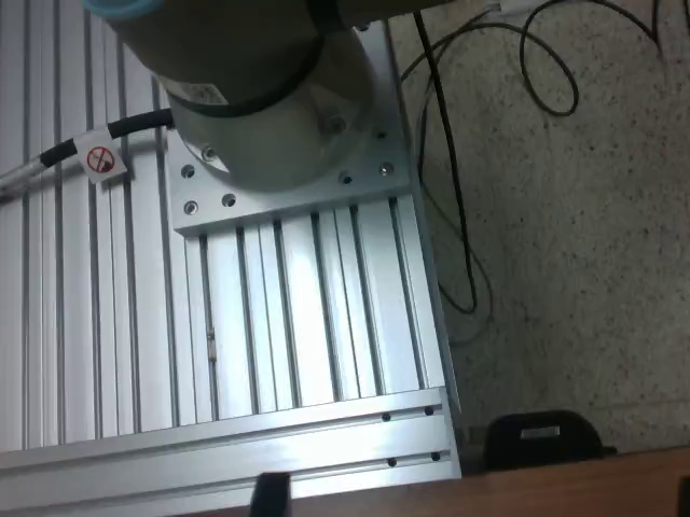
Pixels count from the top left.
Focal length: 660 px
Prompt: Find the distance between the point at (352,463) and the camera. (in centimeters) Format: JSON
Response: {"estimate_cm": 46}

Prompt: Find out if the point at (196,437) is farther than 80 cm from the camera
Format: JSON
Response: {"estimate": false}

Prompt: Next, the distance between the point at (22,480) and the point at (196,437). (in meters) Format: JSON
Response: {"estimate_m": 0.14}

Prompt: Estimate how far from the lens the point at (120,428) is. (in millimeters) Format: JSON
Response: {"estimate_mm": 488}

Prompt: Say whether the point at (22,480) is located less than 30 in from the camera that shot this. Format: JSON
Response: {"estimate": true}

